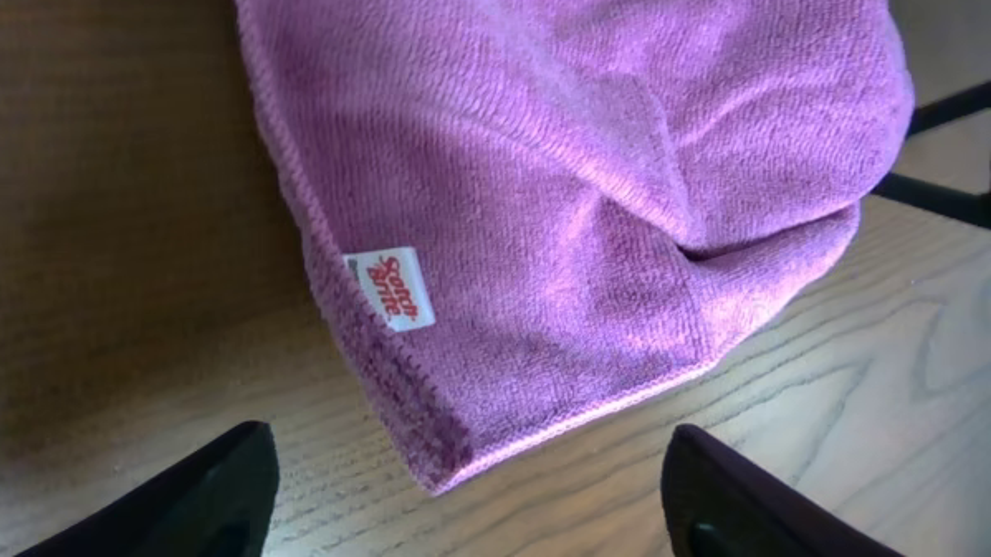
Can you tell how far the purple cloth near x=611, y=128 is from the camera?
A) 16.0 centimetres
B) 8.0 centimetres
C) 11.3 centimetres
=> A) 16.0 centimetres
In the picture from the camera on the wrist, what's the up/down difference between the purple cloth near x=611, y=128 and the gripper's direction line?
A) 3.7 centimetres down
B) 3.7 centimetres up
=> B) 3.7 centimetres up
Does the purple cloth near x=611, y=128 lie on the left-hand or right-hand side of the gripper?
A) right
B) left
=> A) right
